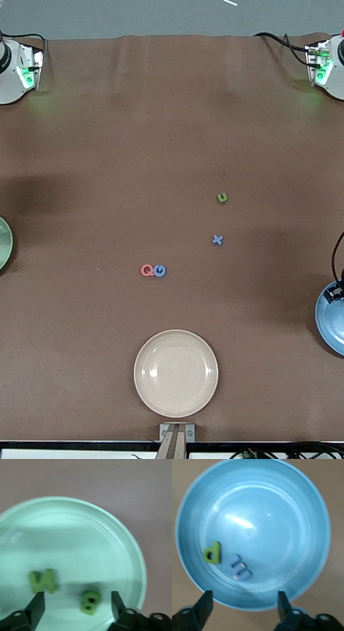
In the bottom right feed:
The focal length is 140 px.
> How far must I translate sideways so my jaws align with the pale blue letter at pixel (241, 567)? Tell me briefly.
Looks like 0.3 inches left.
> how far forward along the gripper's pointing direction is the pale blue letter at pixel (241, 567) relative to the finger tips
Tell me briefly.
The pale blue letter at pixel (241, 567): 1.6 inches.
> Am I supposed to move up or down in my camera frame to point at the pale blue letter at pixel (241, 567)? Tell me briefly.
Up, in its own frame.
